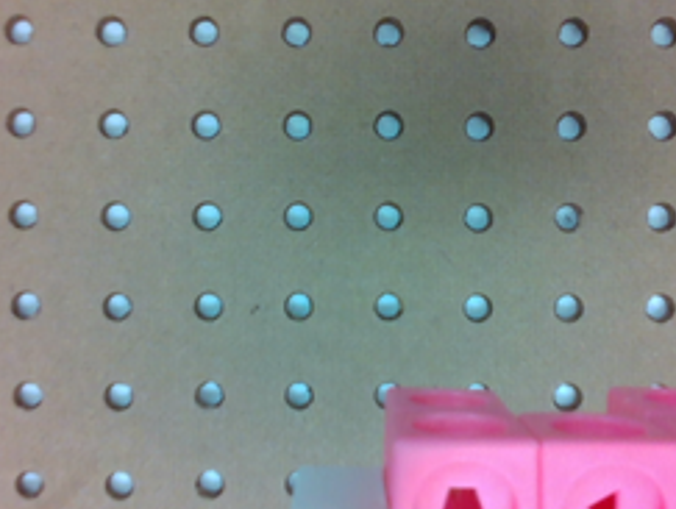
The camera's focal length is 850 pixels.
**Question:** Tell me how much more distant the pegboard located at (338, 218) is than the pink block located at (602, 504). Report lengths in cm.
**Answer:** 12.8

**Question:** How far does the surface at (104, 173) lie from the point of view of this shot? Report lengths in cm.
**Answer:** 24.0

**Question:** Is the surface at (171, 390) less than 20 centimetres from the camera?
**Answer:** no

